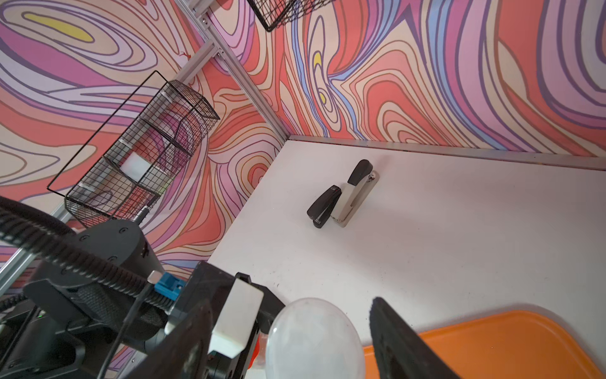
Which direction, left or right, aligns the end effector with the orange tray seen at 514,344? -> The answer is right.
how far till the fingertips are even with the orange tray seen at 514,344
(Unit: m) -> Approx. 0.100 metres.
